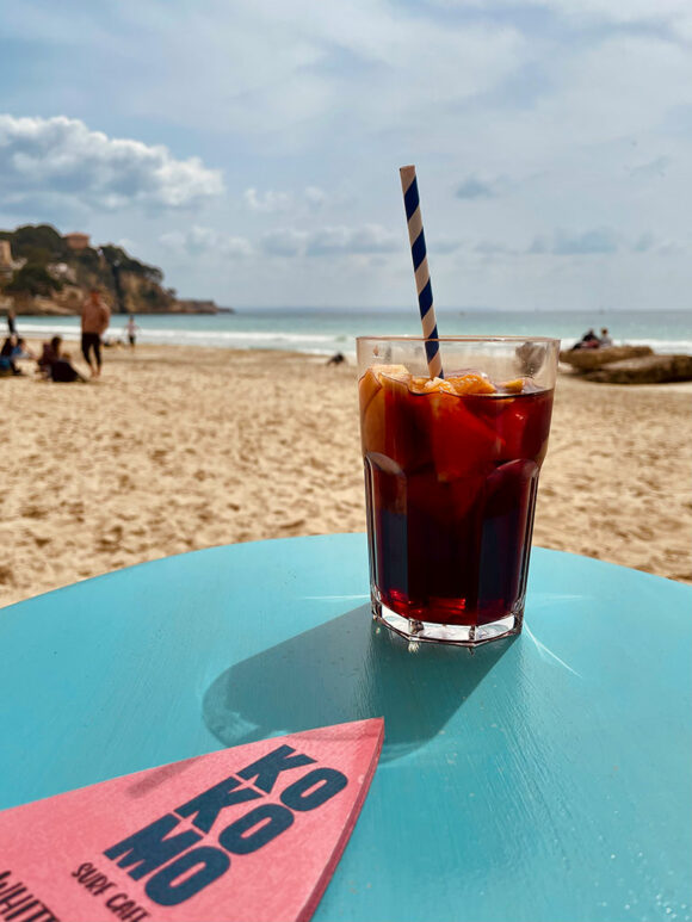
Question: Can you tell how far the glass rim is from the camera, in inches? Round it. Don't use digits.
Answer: fourteen inches

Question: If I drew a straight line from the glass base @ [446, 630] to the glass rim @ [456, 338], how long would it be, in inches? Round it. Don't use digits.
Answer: five inches

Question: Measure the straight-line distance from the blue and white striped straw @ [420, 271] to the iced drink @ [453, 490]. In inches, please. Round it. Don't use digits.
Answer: four inches

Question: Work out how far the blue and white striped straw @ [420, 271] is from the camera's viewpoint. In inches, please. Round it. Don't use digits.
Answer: fifteen inches

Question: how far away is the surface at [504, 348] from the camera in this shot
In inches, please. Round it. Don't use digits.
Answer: fifteen inches

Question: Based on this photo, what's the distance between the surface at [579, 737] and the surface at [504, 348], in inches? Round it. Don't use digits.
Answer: six inches

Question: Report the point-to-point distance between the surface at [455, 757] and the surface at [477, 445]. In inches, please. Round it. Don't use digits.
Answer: five inches

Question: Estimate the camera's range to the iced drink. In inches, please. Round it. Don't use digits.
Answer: sixteen inches

